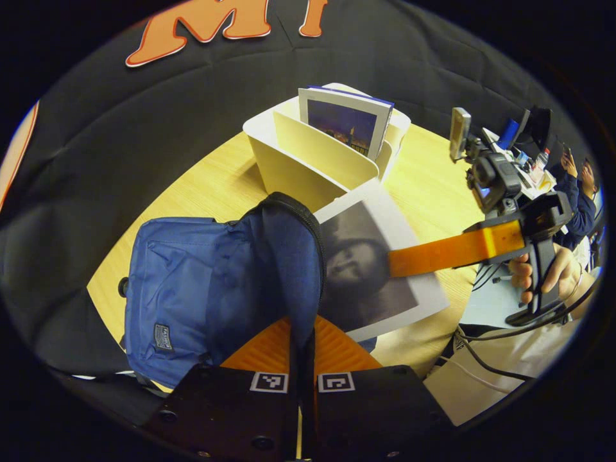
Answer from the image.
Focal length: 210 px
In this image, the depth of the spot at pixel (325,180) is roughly 0.283 m.
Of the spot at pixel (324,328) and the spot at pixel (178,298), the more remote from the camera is the spot at pixel (178,298).
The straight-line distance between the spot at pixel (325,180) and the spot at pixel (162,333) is 0.363 m.
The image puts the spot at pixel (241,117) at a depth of 0.519 m.
